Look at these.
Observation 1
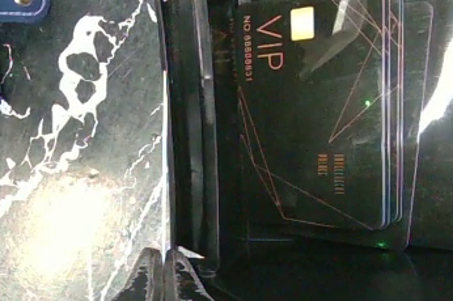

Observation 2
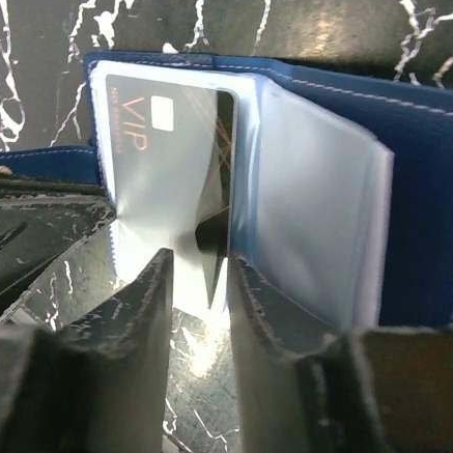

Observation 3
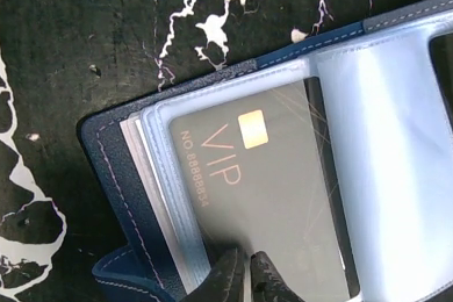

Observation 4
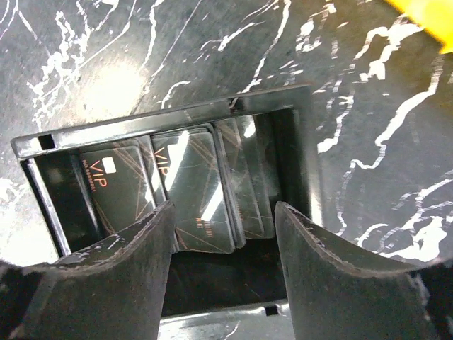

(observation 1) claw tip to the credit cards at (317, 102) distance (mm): 85
